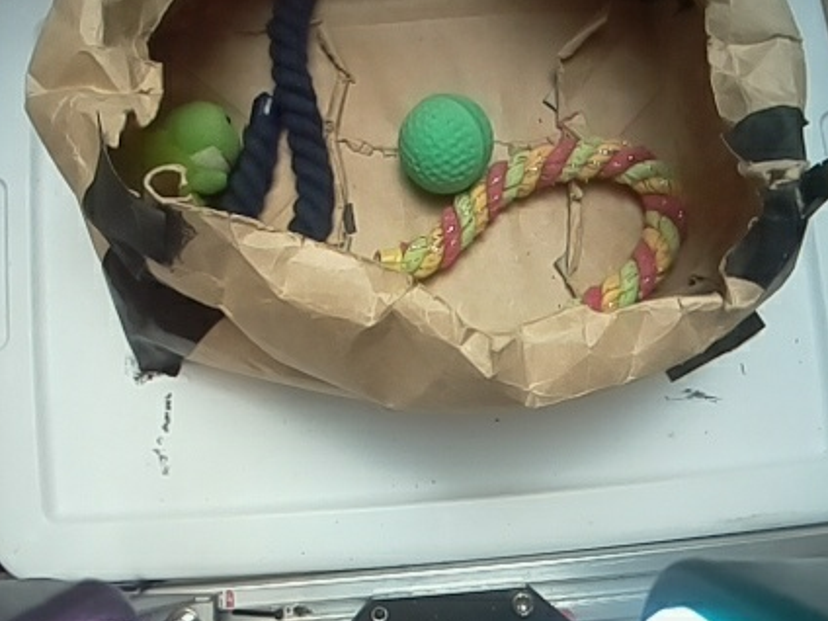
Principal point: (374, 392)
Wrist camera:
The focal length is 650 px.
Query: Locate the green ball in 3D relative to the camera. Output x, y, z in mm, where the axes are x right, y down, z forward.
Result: (31, -106, 274)
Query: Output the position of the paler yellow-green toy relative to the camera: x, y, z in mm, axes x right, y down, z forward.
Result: (-78, -103, 265)
